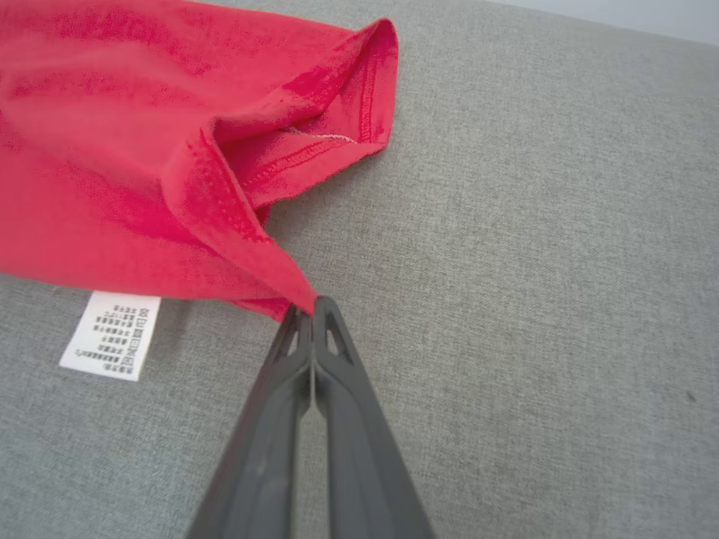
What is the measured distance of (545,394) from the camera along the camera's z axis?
13.7 cm

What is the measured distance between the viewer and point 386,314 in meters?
0.142

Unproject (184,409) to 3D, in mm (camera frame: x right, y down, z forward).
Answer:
(-62, 50, 124)

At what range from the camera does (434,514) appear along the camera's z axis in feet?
0.394

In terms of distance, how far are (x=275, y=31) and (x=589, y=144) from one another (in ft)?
0.543

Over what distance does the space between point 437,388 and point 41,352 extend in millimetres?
148

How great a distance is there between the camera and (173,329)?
0.436 feet

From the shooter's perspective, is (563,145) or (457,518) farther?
(563,145)

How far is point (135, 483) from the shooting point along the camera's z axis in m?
0.116

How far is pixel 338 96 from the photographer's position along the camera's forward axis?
0.593 feet

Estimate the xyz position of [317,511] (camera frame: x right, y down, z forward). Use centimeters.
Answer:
(-1.3, 7.9, 11.7)

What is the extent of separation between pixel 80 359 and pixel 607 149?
0.830ft

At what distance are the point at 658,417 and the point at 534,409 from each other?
0.150ft

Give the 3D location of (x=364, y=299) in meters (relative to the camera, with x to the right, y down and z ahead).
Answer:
(0.002, 0.012, 0.143)

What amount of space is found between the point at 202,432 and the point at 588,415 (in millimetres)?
135

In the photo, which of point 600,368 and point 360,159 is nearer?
point 600,368

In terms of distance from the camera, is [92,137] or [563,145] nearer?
[92,137]

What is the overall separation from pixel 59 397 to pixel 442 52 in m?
0.254

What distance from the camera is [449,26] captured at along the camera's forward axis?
23.6 cm

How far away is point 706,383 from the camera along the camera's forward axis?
14.5 cm

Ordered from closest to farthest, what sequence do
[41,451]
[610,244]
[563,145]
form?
[41,451] < [610,244] < [563,145]

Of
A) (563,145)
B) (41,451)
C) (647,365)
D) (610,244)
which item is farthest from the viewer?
(563,145)

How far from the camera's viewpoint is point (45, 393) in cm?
12.2
